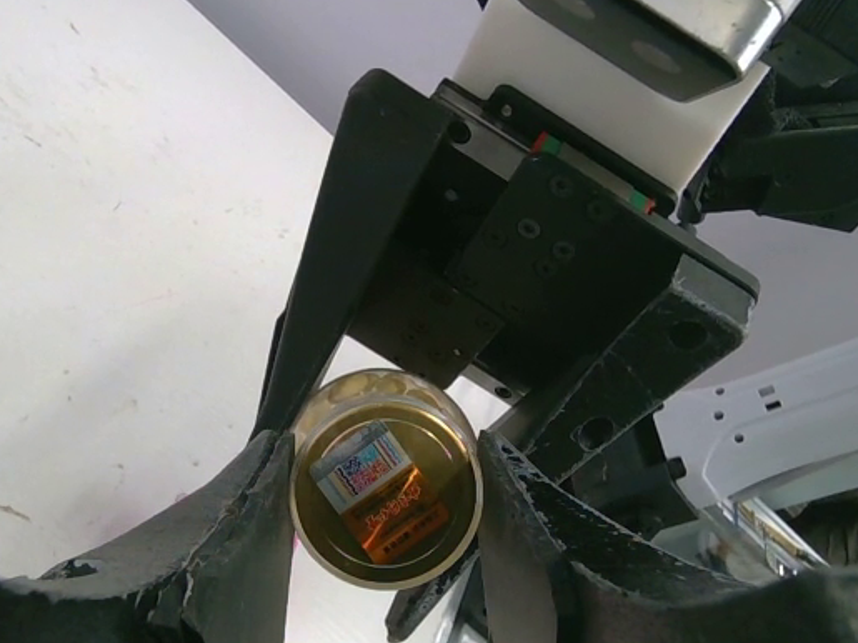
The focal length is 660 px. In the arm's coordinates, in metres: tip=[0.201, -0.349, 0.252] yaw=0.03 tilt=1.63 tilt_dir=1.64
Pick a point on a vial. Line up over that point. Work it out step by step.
Vial: pixel (385, 498)
Spot straight below the gripper: (389, 447)
Error right in the picture ≈ -0.005 m
Error up in the picture ≈ -0.019 m
Picture right, in the arm's axes = (cos(yaw), sin(yaw)) = (cos(0.03), sin(0.03)) = (1.000, 0.030)
Picture up, in the arm's axes = (-sin(yaw), cos(yaw)) = (-0.030, 1.000)
Move = error right * picture right + error up * picture up = -0.005 * (1.000, 0.030) + (-0.019) * (-0.030, 1.000) = (-0.004, -0.019) m
New position = tip + move = (0.201, -0.349) + (-0.004, -0.019) = (0.197, -0.368) m
Distance to move = sqrt((-0.004)^2 + (-0.019)^2) = 0.019 m
Already lined up (within 0.02 m)? 0.019 < 0.02, so yes
